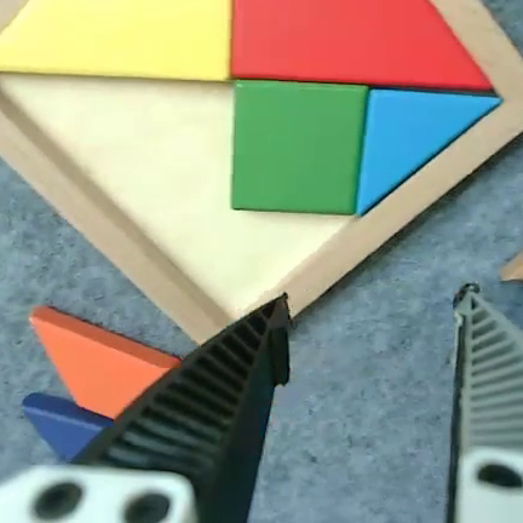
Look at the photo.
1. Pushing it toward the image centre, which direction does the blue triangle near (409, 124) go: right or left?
left
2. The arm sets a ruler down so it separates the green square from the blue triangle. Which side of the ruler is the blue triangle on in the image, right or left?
right
